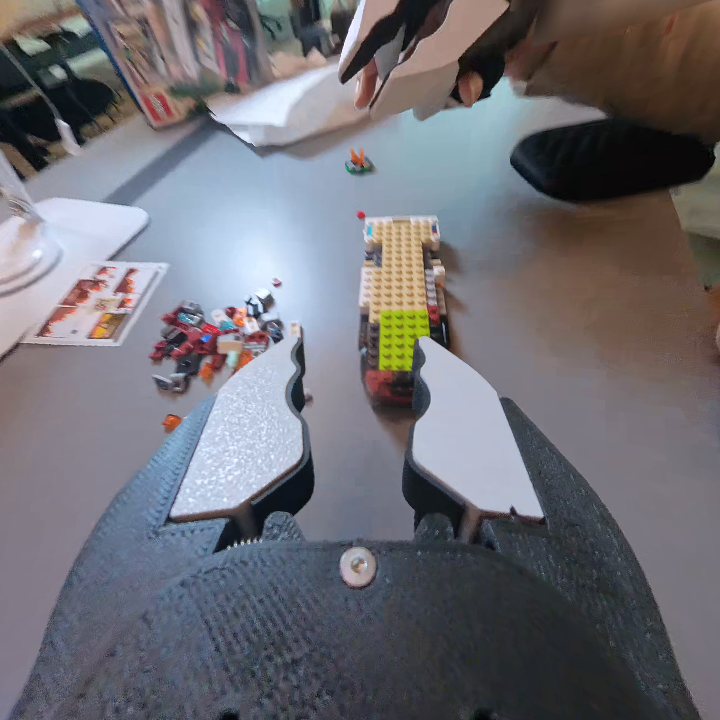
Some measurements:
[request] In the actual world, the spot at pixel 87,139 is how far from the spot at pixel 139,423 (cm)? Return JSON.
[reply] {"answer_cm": 237.5}
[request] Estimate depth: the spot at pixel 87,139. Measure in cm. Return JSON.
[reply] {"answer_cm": 167.6}
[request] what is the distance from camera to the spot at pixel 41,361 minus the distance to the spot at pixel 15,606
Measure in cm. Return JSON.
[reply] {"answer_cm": 8.5}
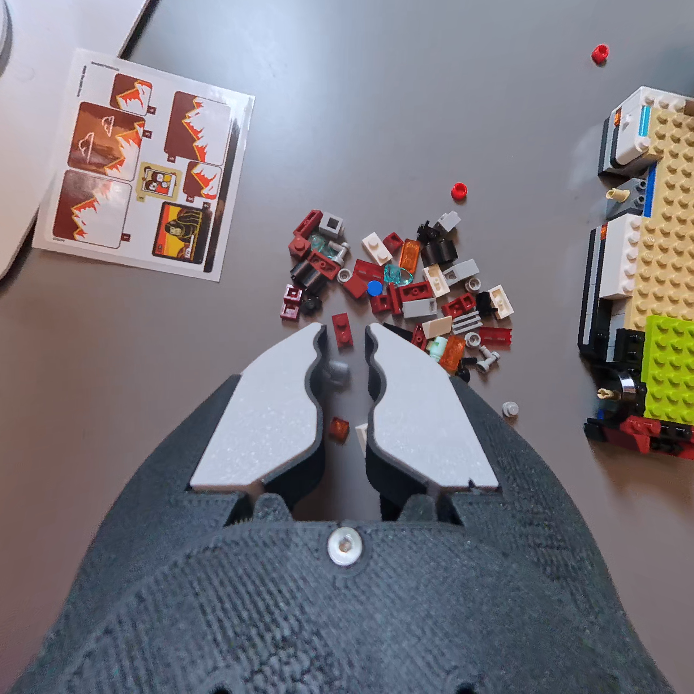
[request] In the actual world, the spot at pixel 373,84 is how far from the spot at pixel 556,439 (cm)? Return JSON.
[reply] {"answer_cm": 21.2}
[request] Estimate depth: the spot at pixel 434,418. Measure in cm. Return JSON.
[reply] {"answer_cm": 8.0}
